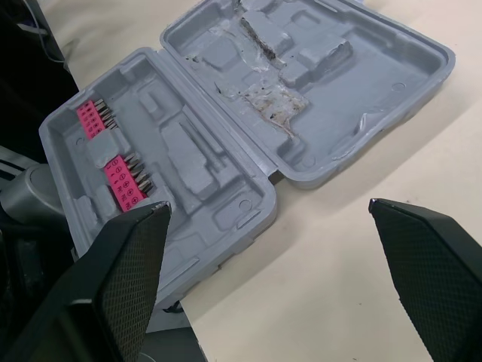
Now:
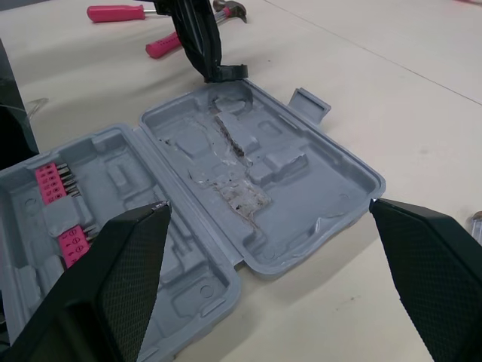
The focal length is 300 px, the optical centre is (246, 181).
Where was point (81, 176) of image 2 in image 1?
[118, 110]
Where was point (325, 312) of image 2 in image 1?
hidden
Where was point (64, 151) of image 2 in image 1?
[97, 86]
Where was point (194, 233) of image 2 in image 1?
[226, 148]
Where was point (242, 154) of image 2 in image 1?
[273, 56]
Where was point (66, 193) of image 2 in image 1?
[105, 127]
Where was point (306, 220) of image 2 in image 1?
[351, 119]
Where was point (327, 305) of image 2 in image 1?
hidden
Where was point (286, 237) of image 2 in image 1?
[327, 140]
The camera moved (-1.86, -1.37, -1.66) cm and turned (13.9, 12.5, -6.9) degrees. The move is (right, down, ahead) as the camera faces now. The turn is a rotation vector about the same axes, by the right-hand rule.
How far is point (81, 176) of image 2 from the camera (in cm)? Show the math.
Match in image 1: (118, 110)
Lens distortion: small
With the camera's turn undone = (118, 110) rotated by (-13.9, -12.5, 6.9) degrees = (44, 160)
Disparity in x = 44 − 81 = -37 px
Pixels from centre = 44 − 246 = -202 px
Depth = (focal length × move right − pixels from centre × move ahead) ÷ disparity = (300 × (-1.86) − (-202) × (-1.66)) ÷ (-37) = (-558 − 335.32) ÷ (-37) = -893.32 ÷ (-37) = 24.1 cm
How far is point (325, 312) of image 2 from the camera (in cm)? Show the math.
Match in image 1: hidden, so can't triangulate
Depth ≈ 17.7 cm
